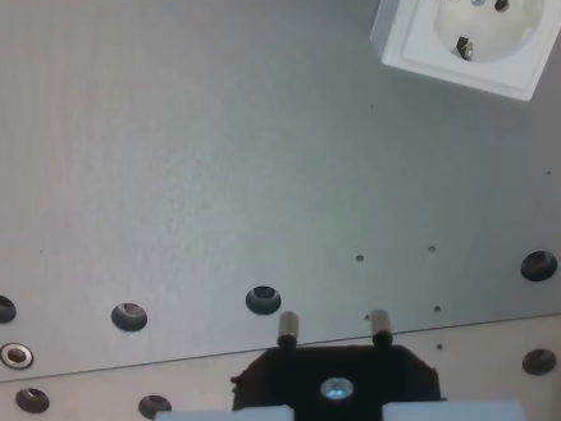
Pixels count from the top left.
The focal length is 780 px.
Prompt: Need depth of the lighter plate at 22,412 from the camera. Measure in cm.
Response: 44.3 centimetres

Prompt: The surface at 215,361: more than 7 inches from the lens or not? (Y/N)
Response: Y

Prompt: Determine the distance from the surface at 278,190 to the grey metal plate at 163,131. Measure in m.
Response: 0.060 metres

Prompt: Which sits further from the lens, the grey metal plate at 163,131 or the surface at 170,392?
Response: The surface at 170,392

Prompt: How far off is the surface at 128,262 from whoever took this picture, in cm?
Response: 39.3 centimetres

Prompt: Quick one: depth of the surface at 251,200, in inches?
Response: 14.7 inches

